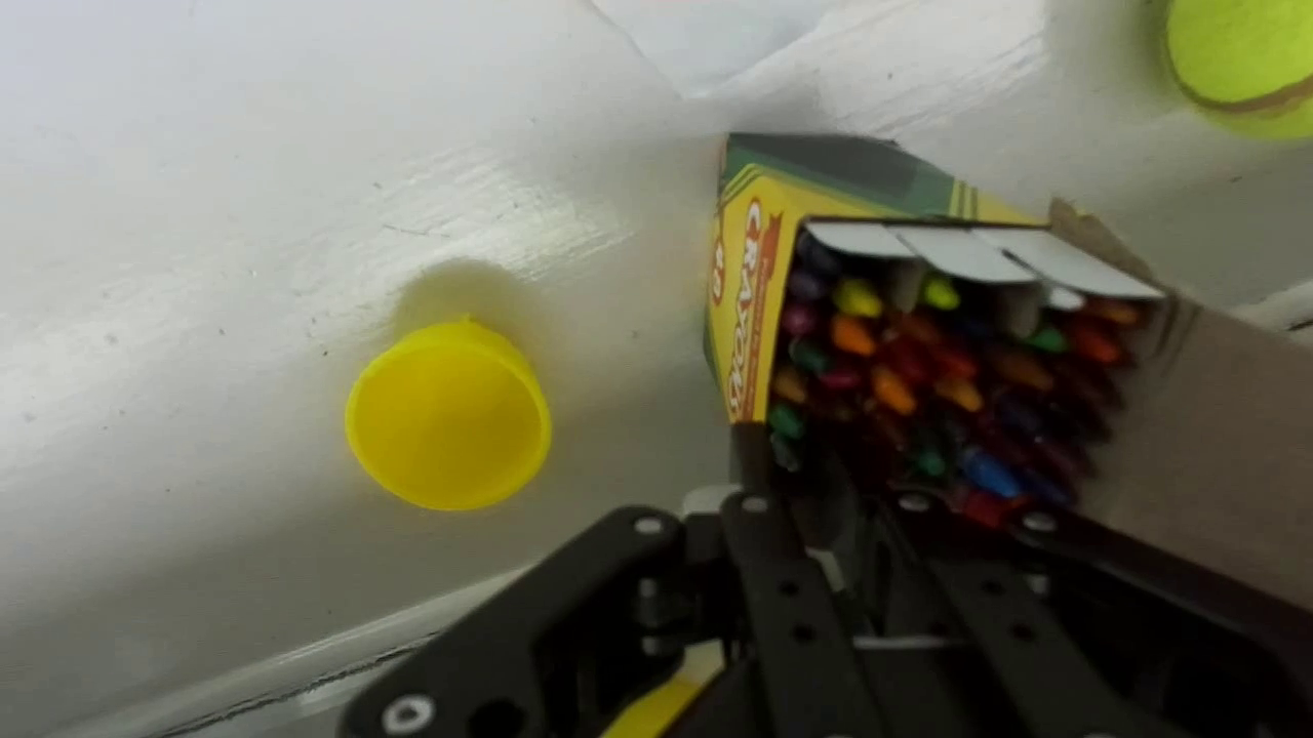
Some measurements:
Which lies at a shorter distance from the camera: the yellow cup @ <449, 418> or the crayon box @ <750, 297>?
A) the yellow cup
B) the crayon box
B) the crayon box
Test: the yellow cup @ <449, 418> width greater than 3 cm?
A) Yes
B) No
A) Yes
